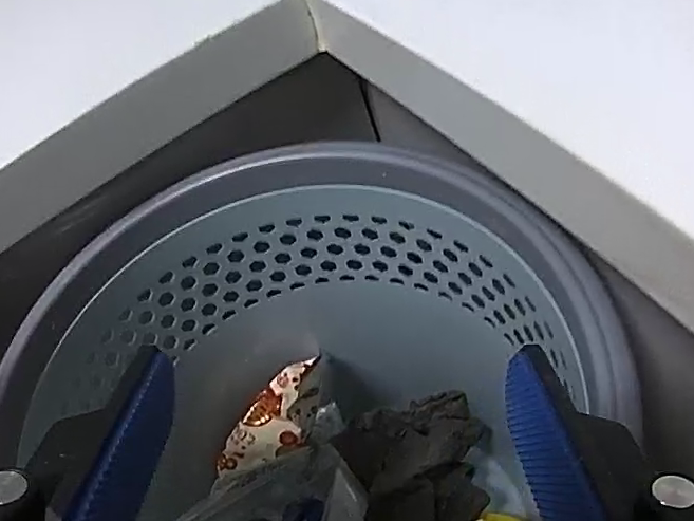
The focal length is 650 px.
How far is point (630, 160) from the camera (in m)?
0.162
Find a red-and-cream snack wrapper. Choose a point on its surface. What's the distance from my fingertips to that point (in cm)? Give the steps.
Where the fingertips would meet: pixel (344, 389), depth ≈ 12.9 cm
Red-and-cream snack wrapper: pixel (268, 431), depth ≈ 37.5 cm
Ahead = object depth - fingertip depth = 37.5 - 12.9 = 24.6 cm
Right of the fingertips ≈ -4.3 cm
Down from the fingertips ≈ 9.7 cm
Straight-line distance = √(ahead² + right² + down²) = √(24.6² + (-4.3)² + 9.7²) = 26.8 cm
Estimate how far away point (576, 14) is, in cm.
21.3
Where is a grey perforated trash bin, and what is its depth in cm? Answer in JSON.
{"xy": [397, 264], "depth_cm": 32.8}
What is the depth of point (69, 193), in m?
0.278
